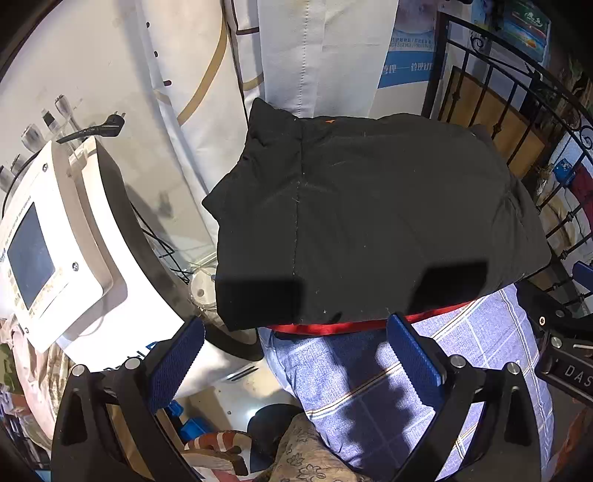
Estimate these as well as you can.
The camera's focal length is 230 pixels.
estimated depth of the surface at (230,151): 34.8 centimetres.
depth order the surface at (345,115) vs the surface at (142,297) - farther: The surface at (345,115).
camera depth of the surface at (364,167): 26.8 centimetres.
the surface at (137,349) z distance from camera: 34.4 centimetres.
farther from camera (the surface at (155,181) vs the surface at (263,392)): The surface at (263,392).
